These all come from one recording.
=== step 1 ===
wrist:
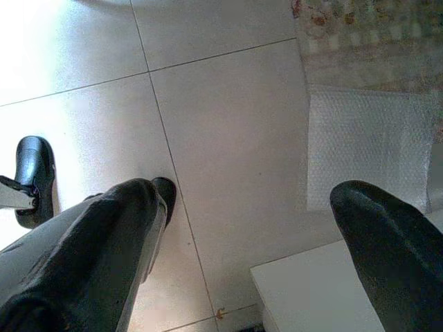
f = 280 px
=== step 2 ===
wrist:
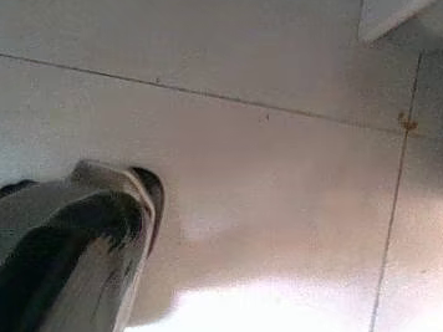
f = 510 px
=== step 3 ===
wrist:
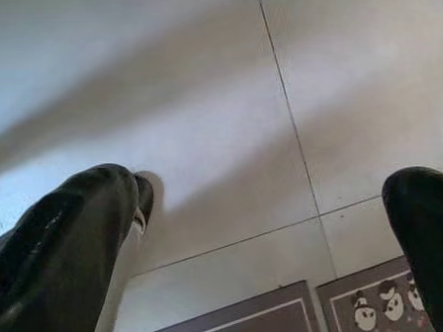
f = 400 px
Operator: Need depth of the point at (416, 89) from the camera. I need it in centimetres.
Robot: 66.8 cm
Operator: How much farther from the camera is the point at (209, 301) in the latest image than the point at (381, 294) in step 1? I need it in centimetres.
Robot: 57.3 cm
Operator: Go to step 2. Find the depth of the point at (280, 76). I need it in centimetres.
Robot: 64.3 cm
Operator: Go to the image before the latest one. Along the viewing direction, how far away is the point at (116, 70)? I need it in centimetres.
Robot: 62.9 cm
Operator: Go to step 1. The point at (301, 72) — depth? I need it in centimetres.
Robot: 65.3 cm
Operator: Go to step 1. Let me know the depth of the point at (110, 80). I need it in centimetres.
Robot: 61.5 cm
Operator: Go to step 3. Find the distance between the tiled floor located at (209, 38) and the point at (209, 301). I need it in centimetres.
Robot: 41.6 cm
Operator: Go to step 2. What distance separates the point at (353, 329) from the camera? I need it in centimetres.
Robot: 67.1 cm
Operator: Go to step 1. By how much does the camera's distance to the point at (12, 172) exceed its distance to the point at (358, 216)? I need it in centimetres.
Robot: 51.8 cm
